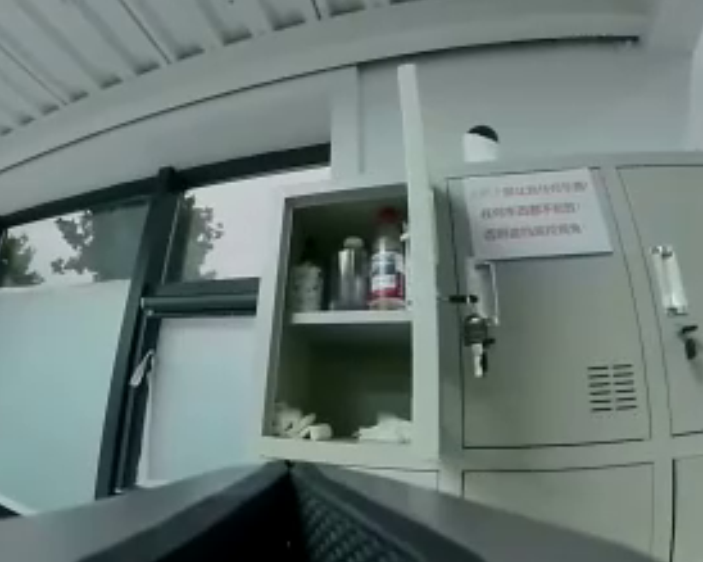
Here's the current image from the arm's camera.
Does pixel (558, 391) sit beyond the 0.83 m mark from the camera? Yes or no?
No.

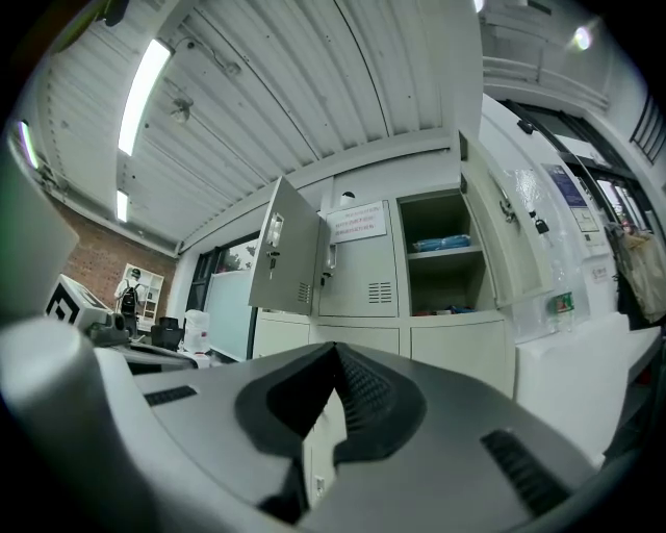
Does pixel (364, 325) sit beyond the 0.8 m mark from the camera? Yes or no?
No.

